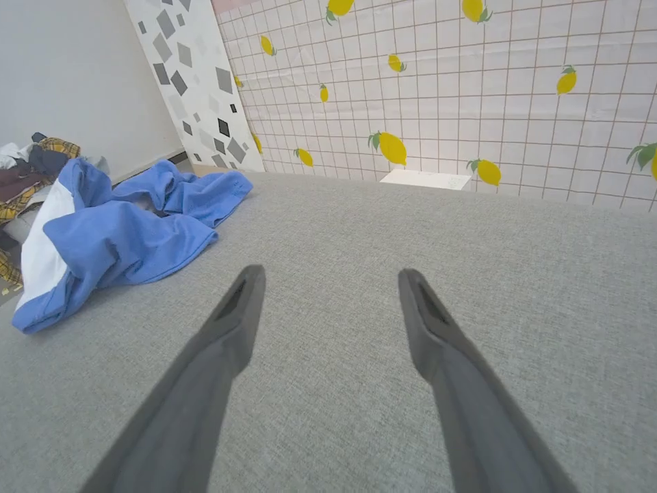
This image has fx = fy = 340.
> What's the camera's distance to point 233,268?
Approx. 12.4 in.
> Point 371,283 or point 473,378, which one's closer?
Point 473,378.
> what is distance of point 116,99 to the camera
Approx. 66.9 in.
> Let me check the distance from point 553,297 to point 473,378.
Approx. 7.2 in.
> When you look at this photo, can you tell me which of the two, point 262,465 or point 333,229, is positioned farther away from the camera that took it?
Point 333,229.
